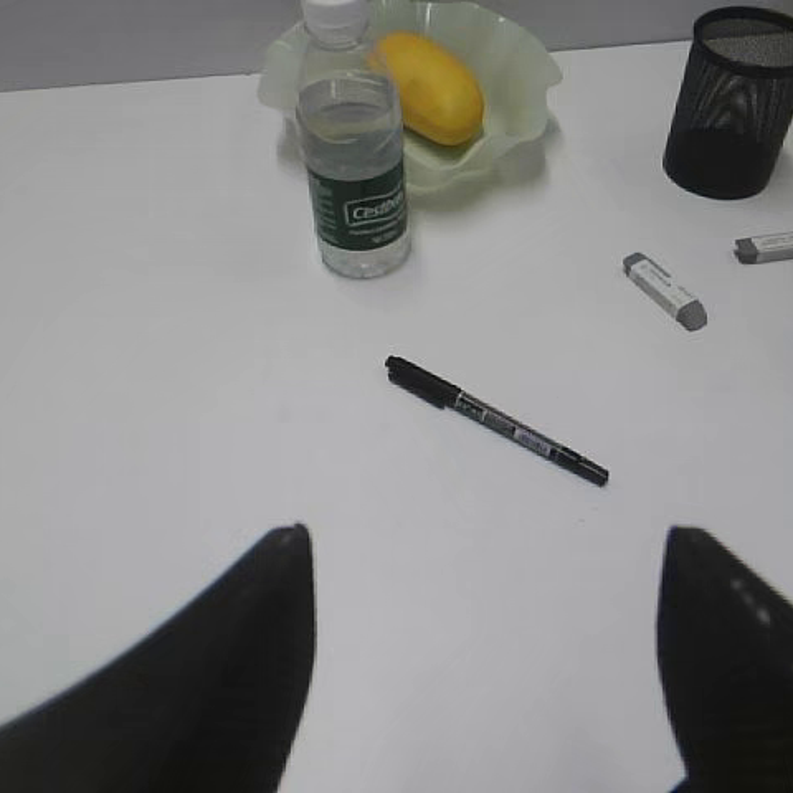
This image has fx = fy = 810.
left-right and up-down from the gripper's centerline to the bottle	6.6 centimetres to the left, 3.8 centimetres up
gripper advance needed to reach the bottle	35.3 centimetres
